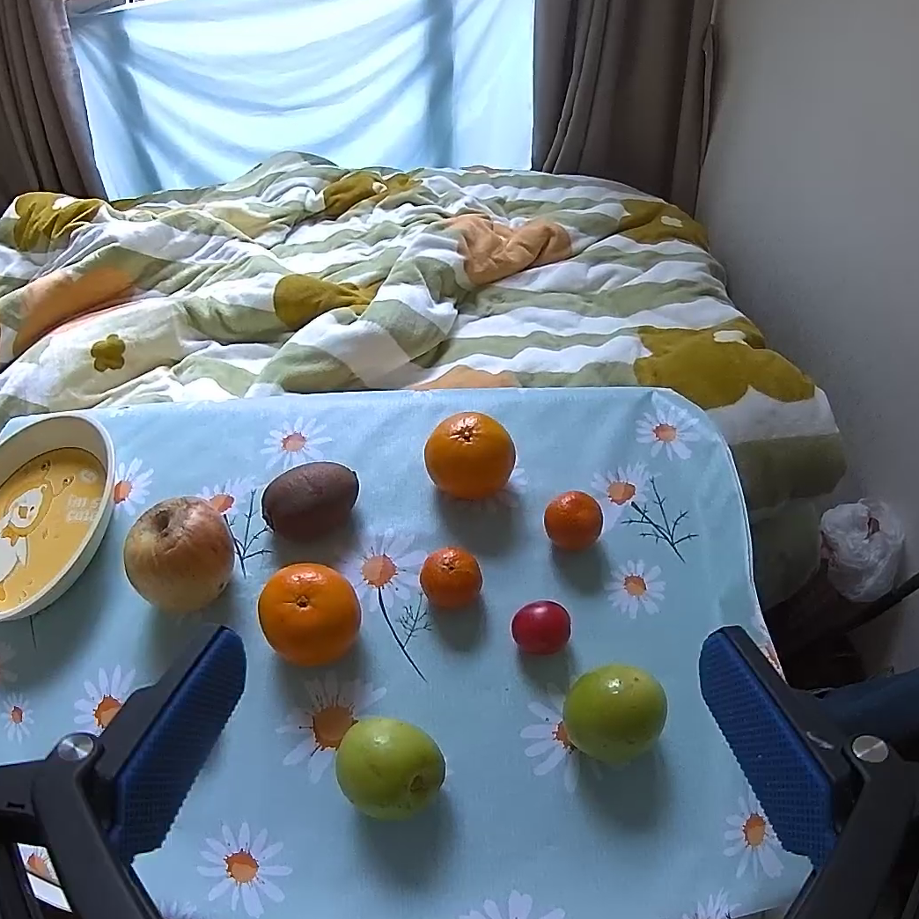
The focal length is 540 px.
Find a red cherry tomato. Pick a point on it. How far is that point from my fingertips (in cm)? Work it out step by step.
Where the fingertips would meet: pixel (472, 628), depth ≈ 12.9 cm
Red cherry tomato: pixel (543, 622), depth ≈ 29.2 cm
Ahead = object depth - fingertip depth = 29.2 - 12.9 = 16.3 cm
Right of the fingertips ≈ 4.1 cm
Down from the fingertips ≈ 4.3 cm
Straight-line distance = √(ahead² + right² + down²) = √(16.3² + 4.1² + 4.3²) = 17.3 cm
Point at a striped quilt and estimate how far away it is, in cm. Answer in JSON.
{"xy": [333, 241], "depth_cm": 97.2}
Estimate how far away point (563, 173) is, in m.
1.274
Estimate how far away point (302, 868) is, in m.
0.223
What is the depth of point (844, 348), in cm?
71.9
